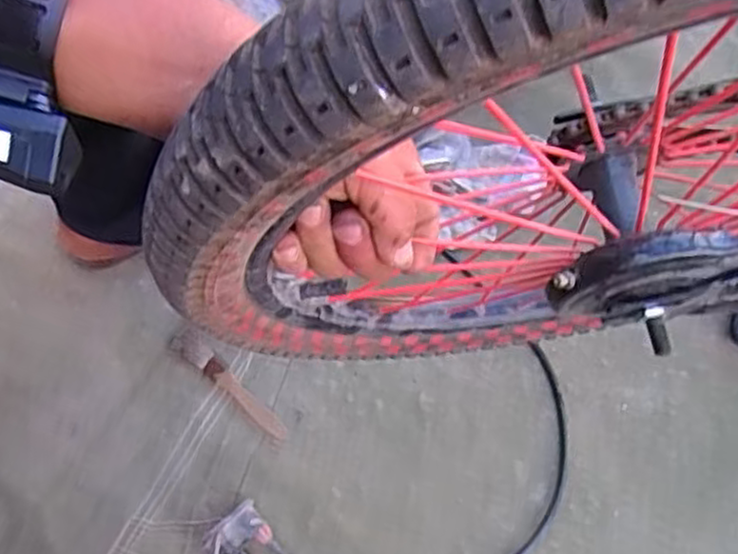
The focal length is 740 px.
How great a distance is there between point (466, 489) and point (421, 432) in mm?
71

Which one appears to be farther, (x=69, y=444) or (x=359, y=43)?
(x=69, y=444)

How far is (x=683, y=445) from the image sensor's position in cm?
74.7

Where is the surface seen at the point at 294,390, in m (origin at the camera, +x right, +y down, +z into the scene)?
(-0.078, 0.119, 0.772)

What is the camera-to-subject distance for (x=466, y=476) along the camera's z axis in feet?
2.417

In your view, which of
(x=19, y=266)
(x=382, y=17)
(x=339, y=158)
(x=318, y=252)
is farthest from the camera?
(x=19, y=266)

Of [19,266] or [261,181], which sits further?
[19,266]

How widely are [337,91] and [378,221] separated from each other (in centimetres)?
11.7

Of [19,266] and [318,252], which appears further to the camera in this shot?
[19,266]

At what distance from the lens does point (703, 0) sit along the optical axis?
0.190m

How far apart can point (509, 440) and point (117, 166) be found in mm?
458

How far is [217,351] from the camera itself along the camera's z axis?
2.523ft

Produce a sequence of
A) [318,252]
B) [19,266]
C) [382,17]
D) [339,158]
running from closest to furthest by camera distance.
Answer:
[382,17] → [339,158] → [318,252] → [19,266]

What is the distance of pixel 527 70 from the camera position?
0.212 meters

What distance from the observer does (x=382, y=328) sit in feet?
1.806

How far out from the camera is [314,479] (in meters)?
0.741

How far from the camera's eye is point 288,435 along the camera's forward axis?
2.483 feet

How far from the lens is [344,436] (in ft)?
2.482

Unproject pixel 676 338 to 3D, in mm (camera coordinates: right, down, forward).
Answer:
(321, 64, 772)

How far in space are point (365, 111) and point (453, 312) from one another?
1.239 feet

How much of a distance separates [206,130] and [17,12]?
12.1 centimetres

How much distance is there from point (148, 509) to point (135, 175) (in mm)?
333

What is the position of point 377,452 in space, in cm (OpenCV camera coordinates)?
(0.8, 17.8, 74.8)
